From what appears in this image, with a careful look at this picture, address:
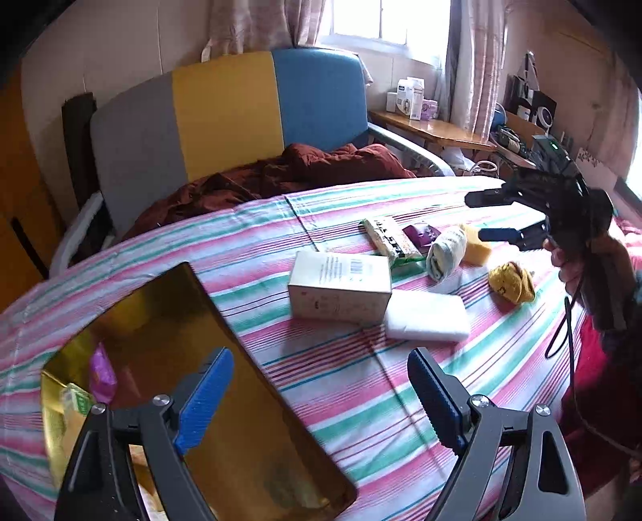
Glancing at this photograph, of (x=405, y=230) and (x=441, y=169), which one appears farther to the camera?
(x=441, y=169)

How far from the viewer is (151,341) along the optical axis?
235mm

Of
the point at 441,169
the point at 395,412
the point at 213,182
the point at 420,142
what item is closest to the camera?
the point at 395,412

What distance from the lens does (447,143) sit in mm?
803

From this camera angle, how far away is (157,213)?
53.2cm

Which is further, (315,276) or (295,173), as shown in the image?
(295,173)

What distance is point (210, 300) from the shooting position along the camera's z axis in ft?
0.69

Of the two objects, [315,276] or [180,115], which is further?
[180,115]

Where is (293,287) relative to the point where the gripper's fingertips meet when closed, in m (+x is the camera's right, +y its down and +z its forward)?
(-0.024, -0.028, 0.097)

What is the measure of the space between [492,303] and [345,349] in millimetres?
221

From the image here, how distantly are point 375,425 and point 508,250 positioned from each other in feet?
1.30

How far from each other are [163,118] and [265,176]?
463mm

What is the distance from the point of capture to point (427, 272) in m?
0.32

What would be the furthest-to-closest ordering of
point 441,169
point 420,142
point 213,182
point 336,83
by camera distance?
point 420,142, point 336,83, point 441,169, point 213,182

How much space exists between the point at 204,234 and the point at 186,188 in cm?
29.2

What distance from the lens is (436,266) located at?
297 millimetres

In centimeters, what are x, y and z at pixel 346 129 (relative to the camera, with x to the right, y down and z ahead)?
(10.8, -60.7, 85.4)

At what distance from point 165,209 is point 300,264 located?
50.4 cm

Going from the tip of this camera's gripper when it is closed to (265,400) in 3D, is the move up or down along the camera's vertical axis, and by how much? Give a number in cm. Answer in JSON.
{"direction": "down", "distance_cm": 7.5}

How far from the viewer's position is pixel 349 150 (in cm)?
73.7

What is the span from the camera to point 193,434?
0.07 meters

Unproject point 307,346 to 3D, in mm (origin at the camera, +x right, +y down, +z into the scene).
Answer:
(-12, 65, 239)

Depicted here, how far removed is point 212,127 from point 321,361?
2.798 ft

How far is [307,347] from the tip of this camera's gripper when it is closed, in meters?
0.11

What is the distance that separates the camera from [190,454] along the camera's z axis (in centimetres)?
15.9

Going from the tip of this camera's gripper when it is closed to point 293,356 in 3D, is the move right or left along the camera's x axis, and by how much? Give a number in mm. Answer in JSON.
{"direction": "left", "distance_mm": 24}

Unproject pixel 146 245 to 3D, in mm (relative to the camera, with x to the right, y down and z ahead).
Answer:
(-303, -62, 353)
